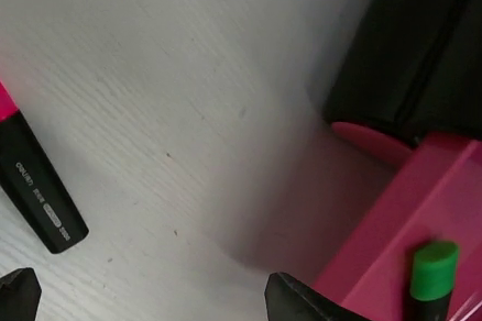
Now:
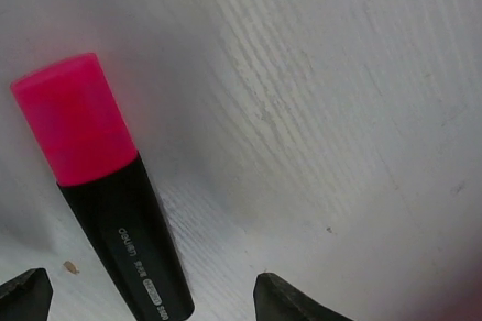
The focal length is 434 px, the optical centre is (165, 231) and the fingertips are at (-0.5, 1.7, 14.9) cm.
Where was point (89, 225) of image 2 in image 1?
out of view
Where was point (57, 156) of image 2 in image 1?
out of view
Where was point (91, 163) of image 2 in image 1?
out of view
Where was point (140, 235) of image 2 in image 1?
[32, 166]
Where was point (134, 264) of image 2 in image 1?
[33, 192]
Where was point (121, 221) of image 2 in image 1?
[16, 156]
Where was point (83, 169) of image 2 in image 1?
out of view
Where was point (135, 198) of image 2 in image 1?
[22, 137]
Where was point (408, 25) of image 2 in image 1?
[169, 10]
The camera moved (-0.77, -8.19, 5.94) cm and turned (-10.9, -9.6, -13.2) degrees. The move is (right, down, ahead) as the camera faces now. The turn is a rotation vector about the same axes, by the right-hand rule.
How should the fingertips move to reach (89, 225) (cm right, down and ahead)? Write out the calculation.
Same point in image 1: out of view, so can't triangulate
Depth: about 14.4 cm
Right of the camera = (x - centre x) * depth / focal length = (89 - 165) * 14.4 / 434 = -2.5 cm
Down from the camera = (y - centre y) * depth / focal length = (225 - 231) * 14.4 / 434 = -0.2 cm
Offset = (right, down, depth) - fingertips = (-2.5, -0.2, 14.4) - (-0.5, 1.7, 14.9) = (-2.0, -1.9, -0.5) cm
Between the fingers? maybe
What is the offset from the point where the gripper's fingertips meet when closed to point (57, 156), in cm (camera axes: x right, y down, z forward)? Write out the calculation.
Same point in image 1: out of view, so can't triangulate
Depth: about 13.0 cm
Right of the camera = (x - centre x) * depth / focal length = (57 - 165) * 13.0 / 434 = -3.2 cm
Down from the camera = (y - centre y) * depth / focal length = (156 - 231) * 13.0 / 434 = -2.2 cm
Offset = (right, down, depth) - fingertips = (-3.2, -2.2, 13.0) - (-0.5, 1.7, 14.9) = (-2.7, -3.9, -1.9) cm
Between the fingers? no
